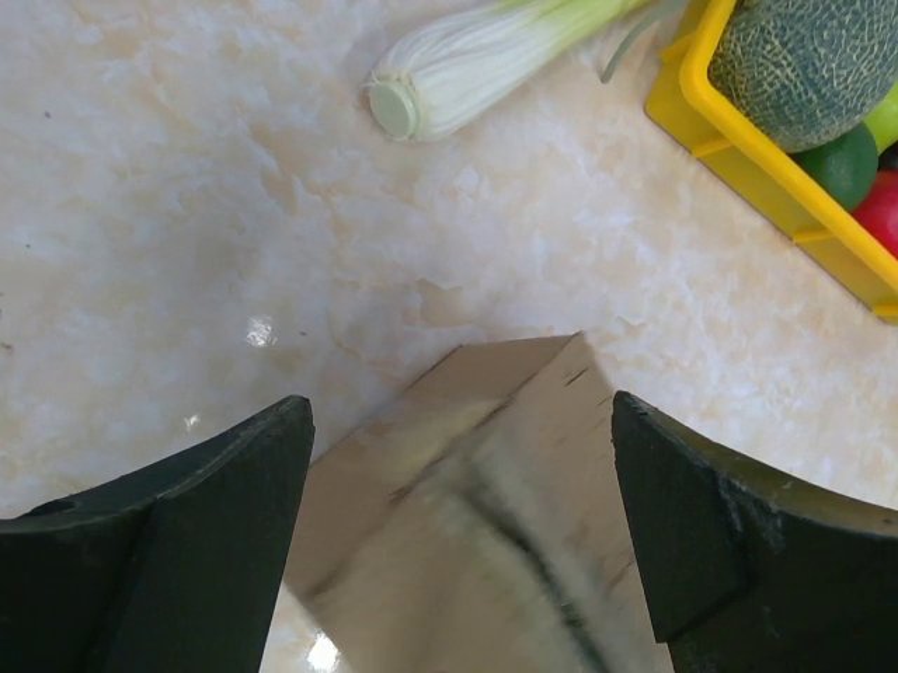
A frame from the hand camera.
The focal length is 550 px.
How far laterally do the gripper fingers have to travel to be aligned with the box @ (463,536)? Tell me briefly.
Around 0.2 centimeters to the right.
Along the viewing direction, how far away is the box @ (463,536)? Tell me briefly.
It's 21.8 centimeters away.
